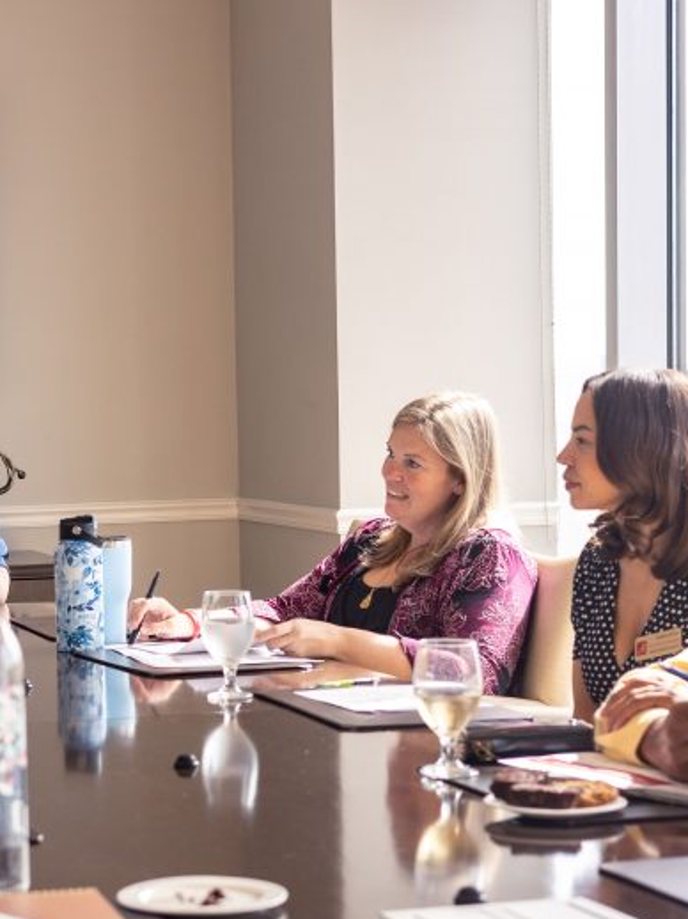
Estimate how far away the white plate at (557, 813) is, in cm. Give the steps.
Opposite edges: (486, 802), (627, 801)
True size: about 13.6 cm
Size in the image = sqrt((627 - 486)^2 + (802 - 801)^2) = 141 px
Focal length: about 1840 px
Depth = focal length * true size / size in the image = 1840 * 13.6 / 141 = 177.5 cm
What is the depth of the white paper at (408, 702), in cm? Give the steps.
Opposite edges: (300, 695), (563, 710)
True size: about 36.0 cm
Size in the image = sqrt((563 - 300)^2 + (710 - 695)^2) = 263 px
Depth = focal length * true size / size in the image = 1840 * 36.0 / 263 = 251.9 cm
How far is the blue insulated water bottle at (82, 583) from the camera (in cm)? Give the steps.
Opposite edges: (76, 516), (81, 652)
True size: about 23.9 cm
Size in the image = sqrt((81 - 76)^2 + (652 - 516)^2) = 136 px
Depth = focal length * true size / size in the image = 1840 * 23.9 / 136 = 323.4 cm
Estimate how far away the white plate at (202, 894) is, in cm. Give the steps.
Opposite edges: (115, 897), (289, 897)
True size: about 14.1 cm
Size in the image = 289 - 115 = 174 px
Depth = focal length * true size / size in the image = 1840 * 14.1 / 174 = 149.1 cm
